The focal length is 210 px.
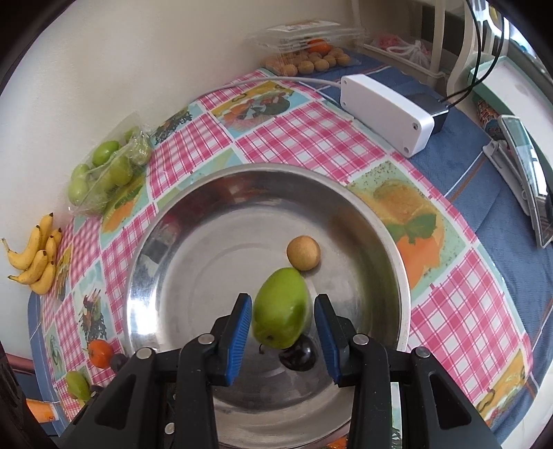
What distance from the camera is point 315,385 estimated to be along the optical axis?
0.133 m

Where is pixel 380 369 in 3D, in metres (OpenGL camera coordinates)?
(0.034, -0.043, -0.057)

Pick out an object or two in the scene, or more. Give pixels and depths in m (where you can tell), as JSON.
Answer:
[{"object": "brown fruit", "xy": [302, 252], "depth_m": 0.150}, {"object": "green fruit", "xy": [280, 310], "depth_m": 0.113}, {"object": "blue cloth", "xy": [484, 179]}, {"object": "dark cherry", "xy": [299, 354], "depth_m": 0.126}]

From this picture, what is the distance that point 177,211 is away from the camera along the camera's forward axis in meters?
0.182

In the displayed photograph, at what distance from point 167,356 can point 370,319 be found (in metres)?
0.130

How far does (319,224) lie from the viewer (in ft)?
0.561

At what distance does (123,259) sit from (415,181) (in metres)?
0.343

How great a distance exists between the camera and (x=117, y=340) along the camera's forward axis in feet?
0.594

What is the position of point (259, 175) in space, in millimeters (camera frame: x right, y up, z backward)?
(-18, 57, -173)

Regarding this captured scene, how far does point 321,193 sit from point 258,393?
0.549 ft

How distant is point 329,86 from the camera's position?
24.3 centimetres

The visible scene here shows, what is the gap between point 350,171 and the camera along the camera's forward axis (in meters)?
0.189

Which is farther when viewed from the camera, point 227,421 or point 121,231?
point 121,231

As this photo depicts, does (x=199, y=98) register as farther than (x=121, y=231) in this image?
Yes

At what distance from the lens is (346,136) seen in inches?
8.04

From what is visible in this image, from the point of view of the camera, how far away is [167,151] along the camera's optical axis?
10.65 inches

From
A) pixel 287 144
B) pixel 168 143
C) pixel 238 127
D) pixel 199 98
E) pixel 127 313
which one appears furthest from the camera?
pixel 199 98

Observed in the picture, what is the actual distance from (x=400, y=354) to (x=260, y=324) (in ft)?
0.248
